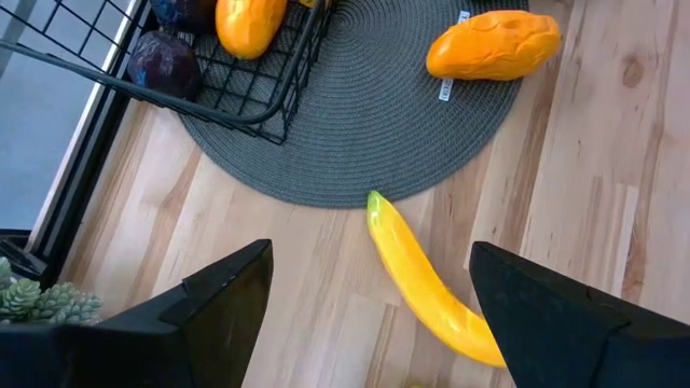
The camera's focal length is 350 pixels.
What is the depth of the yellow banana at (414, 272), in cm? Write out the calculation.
Actual size ≈ 15.2 cm
Opposite edges: (366, 212), (487, 364)
Apparent size = √((487 − 366)² + (364 − 212)²) = 194 px
Distance from the camera = focal length × actual size ÷ apparent size = 350 × 15.2 ÷ 194 = 27.4 cm
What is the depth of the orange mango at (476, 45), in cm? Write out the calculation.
Actual size ≈ 10.7 cm
Opposite edges: (430, 45), (559, 45)
Apparent size = 559 − 430 = 129 px
Distance from the camera = focal length × actual size ÷ apparent size = 350 × 10.7 ÷ 129 = 29.0 cm
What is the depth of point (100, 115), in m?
0.34
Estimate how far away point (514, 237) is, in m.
0.30
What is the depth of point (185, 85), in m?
0.32
